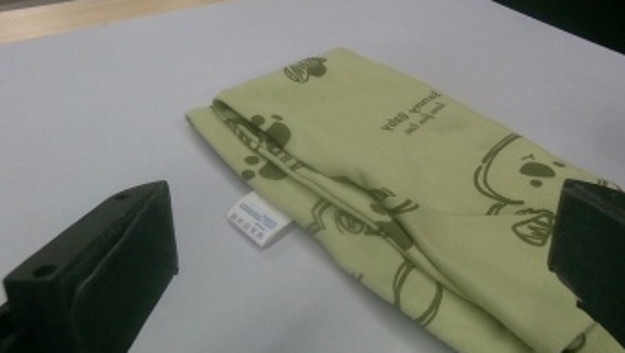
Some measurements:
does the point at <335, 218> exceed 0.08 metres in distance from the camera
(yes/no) yes
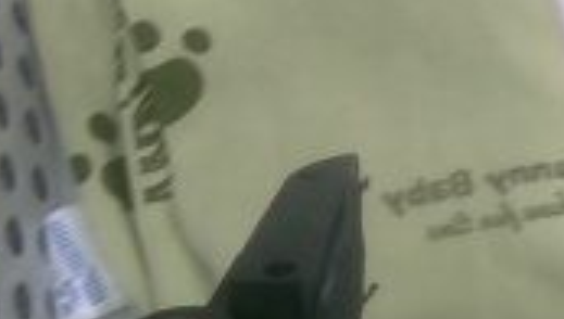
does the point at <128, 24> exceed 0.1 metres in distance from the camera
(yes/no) yes
